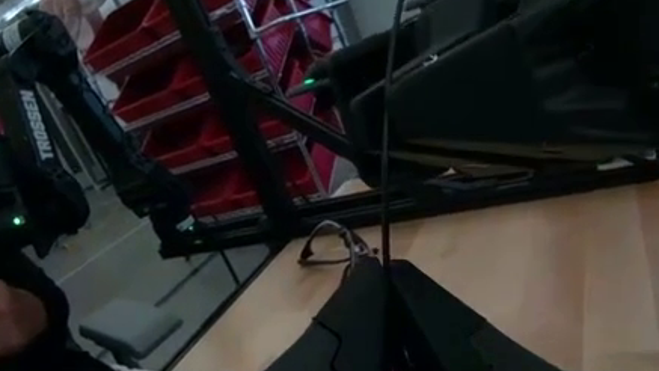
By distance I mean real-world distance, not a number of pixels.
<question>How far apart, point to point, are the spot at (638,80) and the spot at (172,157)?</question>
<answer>257.1 cm.</answer>
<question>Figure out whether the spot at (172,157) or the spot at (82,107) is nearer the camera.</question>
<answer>The spot at (82,107).</answer>
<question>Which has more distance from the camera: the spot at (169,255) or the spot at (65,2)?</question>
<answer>The spot at (65,2).</answer>
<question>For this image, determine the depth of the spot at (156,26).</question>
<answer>220.5 cm.</answer>
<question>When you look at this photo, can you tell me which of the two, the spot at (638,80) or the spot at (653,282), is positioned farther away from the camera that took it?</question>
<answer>The spot at (653,282).</answer>
